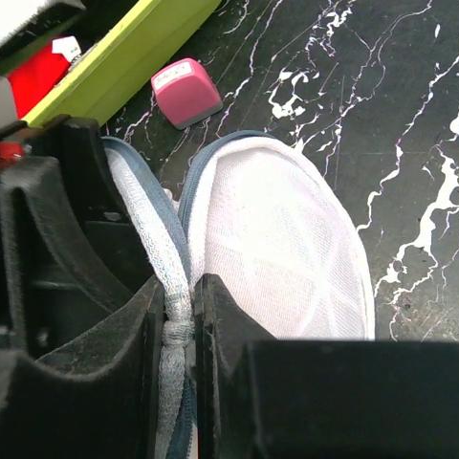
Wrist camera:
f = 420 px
<question>distance camera the small pink block at pixel [185, 93]
Roughly is fine. Don't use digits.</question>
<answer>thirty centimetres</answer>
<question>How wide does the small pink block at pixel [185, 93] measure? Roughly is fine. Don't use digits.</question>
<answer>four centimetres</answer>
